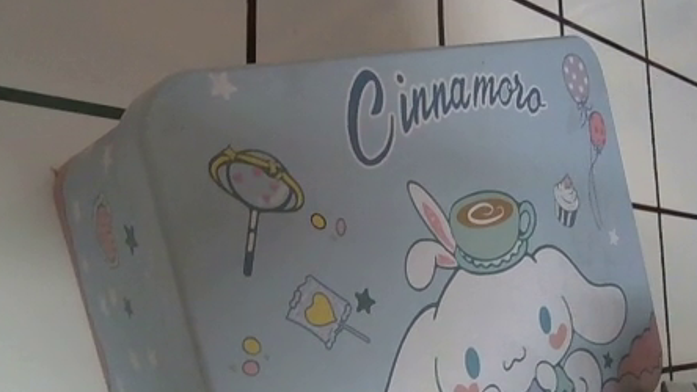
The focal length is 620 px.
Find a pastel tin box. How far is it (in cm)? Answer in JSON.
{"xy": [360, 272], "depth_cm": 14.1}
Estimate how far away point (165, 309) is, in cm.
12.4
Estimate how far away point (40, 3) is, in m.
0.177
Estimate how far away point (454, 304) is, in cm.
15.9
